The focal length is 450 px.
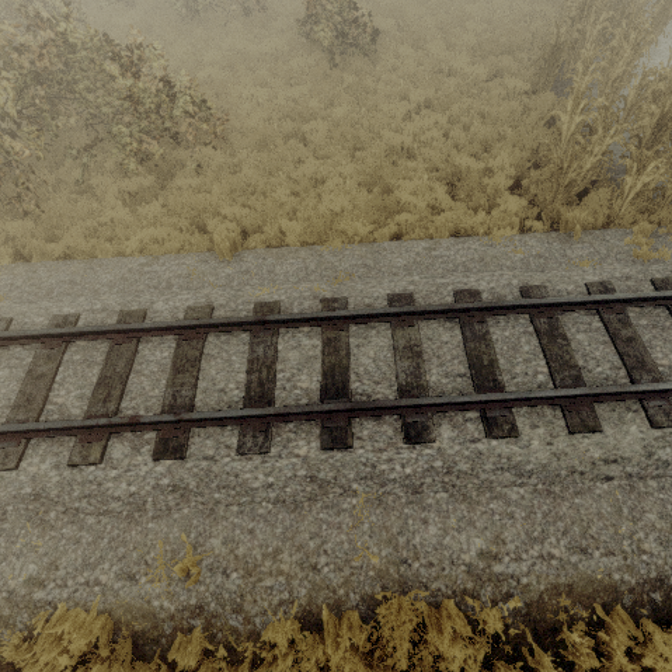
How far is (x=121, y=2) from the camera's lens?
17.0m

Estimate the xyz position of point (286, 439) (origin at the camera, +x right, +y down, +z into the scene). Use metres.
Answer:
(-0.60, 1.32, 5.68)

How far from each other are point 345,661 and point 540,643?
2.13 m

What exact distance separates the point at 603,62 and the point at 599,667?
11.4 metres

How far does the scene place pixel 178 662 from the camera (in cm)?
460

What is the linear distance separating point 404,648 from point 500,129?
34.5ft

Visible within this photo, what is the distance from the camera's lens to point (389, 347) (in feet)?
21.1

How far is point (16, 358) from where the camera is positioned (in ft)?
22.6

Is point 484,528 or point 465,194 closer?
point 484,528

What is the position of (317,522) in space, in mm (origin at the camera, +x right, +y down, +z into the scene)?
(-192, 2174, 5172)

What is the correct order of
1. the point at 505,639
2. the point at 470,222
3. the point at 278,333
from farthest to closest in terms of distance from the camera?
the point at 470,222 → the point at 278,333 → the point at 505,639

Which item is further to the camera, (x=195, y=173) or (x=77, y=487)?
(x=195, y=173)

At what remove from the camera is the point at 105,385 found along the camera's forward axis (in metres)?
6.38

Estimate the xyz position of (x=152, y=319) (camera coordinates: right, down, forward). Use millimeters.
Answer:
(-2788, -245, 7142)

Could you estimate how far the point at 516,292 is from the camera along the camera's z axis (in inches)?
270

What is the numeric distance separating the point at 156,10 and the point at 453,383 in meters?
18.0

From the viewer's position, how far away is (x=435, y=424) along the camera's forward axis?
221 inches

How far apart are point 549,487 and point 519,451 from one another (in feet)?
1.74

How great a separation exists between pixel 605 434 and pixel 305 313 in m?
4.30

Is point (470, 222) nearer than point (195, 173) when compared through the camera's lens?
Yes

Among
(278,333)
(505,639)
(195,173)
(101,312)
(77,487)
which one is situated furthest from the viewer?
(195,173)

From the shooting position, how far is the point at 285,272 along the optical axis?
305 inches

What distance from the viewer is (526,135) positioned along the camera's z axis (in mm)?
10137
